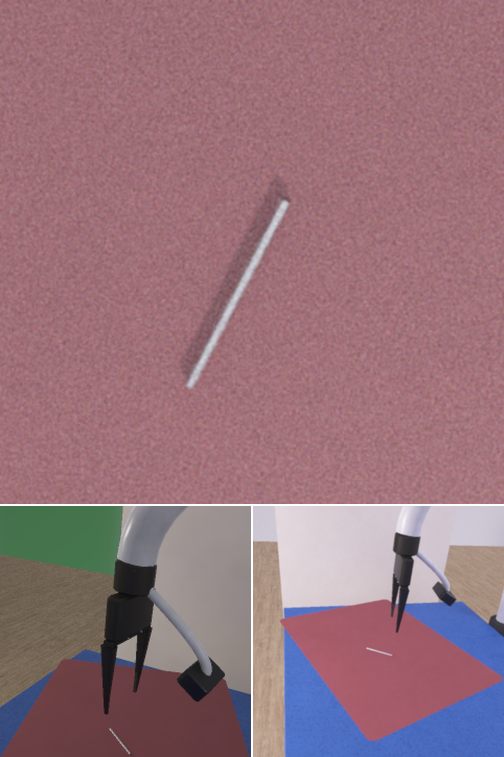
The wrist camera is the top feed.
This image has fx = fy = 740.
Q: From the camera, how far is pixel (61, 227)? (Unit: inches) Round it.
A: 9
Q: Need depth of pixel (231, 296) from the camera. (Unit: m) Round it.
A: 0.22
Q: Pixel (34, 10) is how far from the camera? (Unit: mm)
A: 185
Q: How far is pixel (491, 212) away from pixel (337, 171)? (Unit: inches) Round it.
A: 2
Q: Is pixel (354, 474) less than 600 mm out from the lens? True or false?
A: true
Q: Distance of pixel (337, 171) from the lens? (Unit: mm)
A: 199
